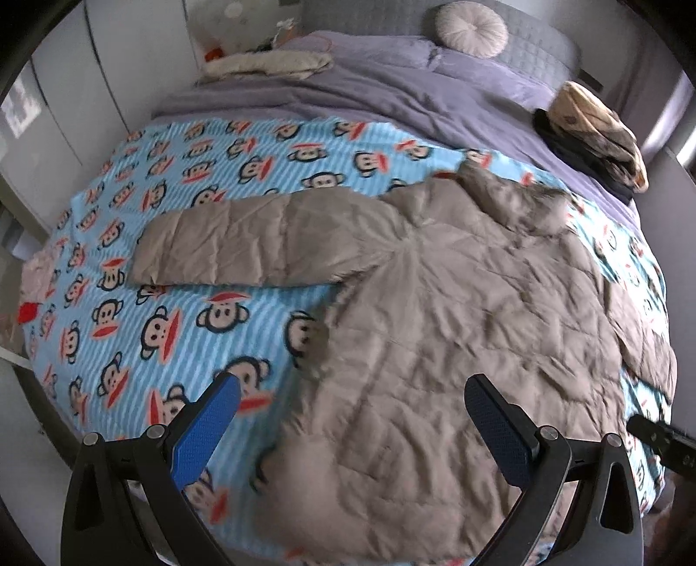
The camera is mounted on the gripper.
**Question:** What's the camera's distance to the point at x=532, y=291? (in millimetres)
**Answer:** 345 millimetres

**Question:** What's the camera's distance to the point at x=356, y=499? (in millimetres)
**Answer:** 209 millimetres

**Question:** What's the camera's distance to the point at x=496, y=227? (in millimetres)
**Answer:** 389 millimetres

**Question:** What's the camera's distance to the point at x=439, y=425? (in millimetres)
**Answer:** 257 millimetres

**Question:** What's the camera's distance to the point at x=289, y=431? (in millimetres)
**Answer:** 243 millimetres

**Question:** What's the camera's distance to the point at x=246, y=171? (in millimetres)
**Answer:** 452 millimetres

